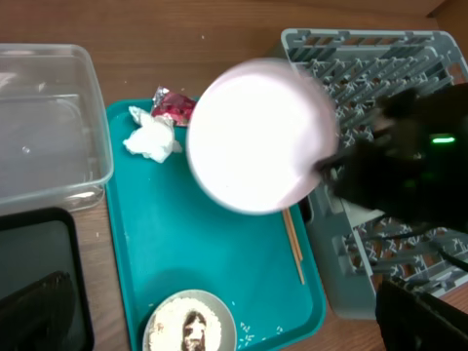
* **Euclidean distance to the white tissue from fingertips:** 40 cm.
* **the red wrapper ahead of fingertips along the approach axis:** 43 cm.
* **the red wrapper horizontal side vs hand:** Left.
